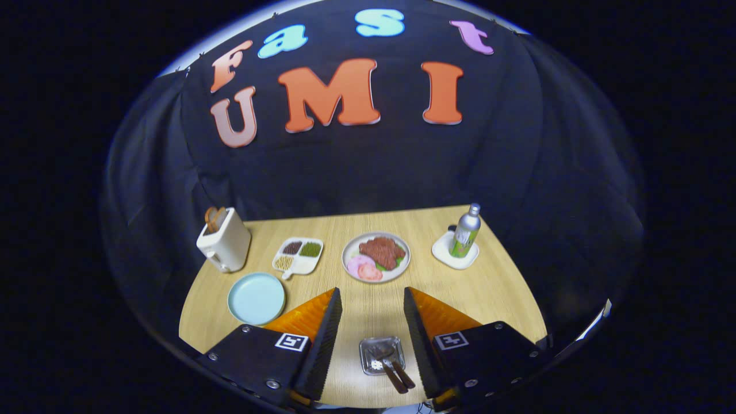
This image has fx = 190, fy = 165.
| the spot at pixel [425, 271] camera range | 50.7 cm. |
| light blue plate position in the image | [257, 297] |
| white coaster pixel | [445, 252] |
| metal bottle visible | 1. |
